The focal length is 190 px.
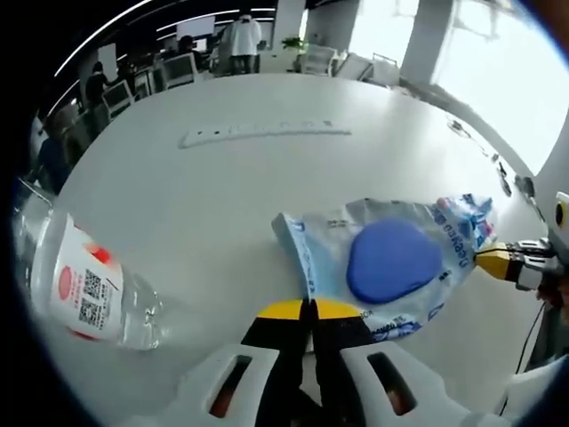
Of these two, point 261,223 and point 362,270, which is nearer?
point 362,270

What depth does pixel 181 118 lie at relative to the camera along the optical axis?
1.015ft

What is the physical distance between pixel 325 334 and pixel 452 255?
0.604 ft

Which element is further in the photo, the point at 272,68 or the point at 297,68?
the point at 297,68

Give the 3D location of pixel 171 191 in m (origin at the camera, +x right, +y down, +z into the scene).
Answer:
(-0.157, -0.033, 0.186)

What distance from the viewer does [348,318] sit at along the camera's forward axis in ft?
0.27

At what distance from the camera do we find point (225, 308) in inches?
4.90

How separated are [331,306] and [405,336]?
3.72 inches

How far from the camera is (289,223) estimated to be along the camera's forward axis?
0.14 metres

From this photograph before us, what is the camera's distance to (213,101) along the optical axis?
36.9cm

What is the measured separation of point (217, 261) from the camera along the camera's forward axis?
146mm

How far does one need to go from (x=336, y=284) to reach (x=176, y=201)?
18.6 centimetres

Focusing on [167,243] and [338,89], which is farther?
[338,89]

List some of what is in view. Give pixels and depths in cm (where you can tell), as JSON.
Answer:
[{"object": "white power strip", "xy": [264, 133], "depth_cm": 27.5}, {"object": "clear water bottle", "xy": [78, 282]}, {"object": "clear plastic bag", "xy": [330, 233]}, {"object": "white table", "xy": [222, 196], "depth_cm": 18.9}]

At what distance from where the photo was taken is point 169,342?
97mm

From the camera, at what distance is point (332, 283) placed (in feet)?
0.45

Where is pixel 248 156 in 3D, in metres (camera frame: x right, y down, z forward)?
(-0.071, -0.084, 0.235)

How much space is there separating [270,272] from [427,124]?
2.245 feet
